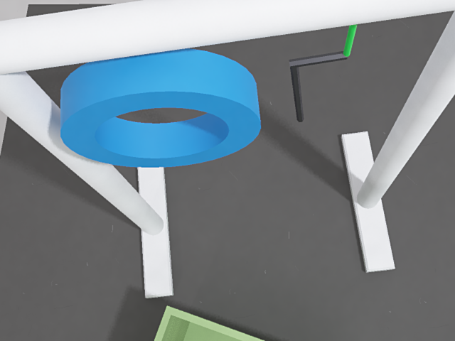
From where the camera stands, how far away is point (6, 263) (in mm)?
642

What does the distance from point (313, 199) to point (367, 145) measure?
0.288 ft

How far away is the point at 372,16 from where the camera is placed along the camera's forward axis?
0.24 meters

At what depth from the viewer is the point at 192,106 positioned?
0.919ft

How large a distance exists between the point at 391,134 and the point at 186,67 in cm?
21.9

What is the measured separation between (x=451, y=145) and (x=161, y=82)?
47.5 centimetres

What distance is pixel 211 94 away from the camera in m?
0.27

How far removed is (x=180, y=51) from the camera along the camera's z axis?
0.885 feet

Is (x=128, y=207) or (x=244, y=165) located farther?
(x=244, y=165)

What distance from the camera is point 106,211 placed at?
0.65 m

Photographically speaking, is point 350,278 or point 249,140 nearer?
point 249,140

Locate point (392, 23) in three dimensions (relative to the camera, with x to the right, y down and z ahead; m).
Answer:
(0.208, -0.185, 0.691)

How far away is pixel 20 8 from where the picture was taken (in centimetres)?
160.5

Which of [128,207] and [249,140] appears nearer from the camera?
[249,140]

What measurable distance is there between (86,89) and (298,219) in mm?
397

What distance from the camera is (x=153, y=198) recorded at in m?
0.64

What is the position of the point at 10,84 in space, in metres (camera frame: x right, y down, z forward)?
(-0.108, -0.042, 0.272)
